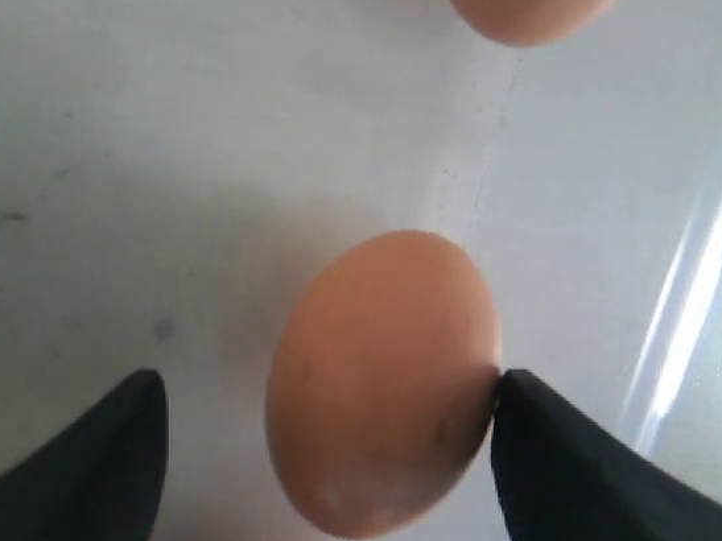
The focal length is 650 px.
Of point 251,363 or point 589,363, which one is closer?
point 251,363

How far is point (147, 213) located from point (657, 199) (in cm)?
12.9

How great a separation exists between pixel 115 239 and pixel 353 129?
5.3 centimetres

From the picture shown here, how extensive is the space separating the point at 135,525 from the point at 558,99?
4.93 inches

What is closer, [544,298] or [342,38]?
[342,38]

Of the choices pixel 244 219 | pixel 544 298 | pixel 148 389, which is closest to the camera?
pixel 148 389

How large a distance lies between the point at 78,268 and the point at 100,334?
14 millimetres

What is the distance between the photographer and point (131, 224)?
0.123 metres

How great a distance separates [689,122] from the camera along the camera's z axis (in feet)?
0.560

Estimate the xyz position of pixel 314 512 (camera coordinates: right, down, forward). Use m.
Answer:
(-0.008, 0.041, 0.114)

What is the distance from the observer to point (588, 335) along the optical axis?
0.575ft

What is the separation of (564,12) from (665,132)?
74mm

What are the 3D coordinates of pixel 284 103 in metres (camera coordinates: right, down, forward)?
(-0.015, -0.034, 0.129)

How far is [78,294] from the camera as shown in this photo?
12.3 centimetres

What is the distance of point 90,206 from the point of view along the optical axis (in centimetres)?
11.9

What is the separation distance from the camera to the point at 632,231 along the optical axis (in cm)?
17.2

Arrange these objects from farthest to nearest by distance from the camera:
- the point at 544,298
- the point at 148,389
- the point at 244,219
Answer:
1. the point at 544,298
2. the point at 244,219
3. the point at 148,389

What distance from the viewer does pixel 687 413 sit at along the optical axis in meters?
0.199

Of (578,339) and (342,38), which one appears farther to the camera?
(578,339)

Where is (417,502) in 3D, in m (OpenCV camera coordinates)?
(0.010, 0.039, 0.113)

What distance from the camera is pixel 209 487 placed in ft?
0.470

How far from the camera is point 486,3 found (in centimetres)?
11.0
